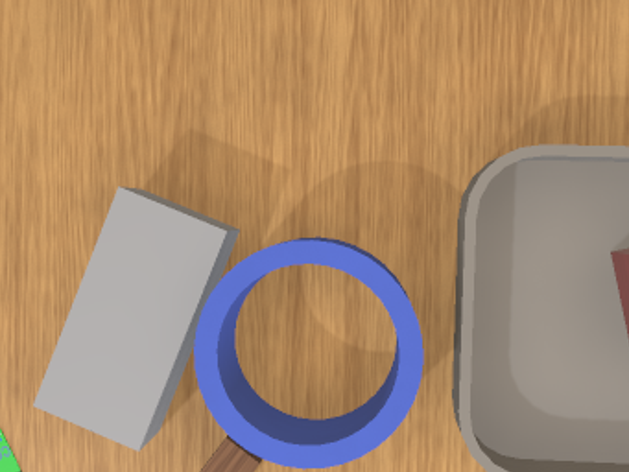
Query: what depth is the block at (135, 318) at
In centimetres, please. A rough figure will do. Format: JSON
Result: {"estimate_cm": 39}
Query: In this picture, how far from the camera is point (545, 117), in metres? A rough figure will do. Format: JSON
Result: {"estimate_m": 0.41}
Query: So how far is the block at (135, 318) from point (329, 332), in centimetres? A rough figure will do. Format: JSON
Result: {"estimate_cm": 9}
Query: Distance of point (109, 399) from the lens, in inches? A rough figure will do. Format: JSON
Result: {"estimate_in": 15}
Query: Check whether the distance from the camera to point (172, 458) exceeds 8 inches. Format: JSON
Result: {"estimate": true}
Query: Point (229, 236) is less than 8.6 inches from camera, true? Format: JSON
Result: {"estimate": false}
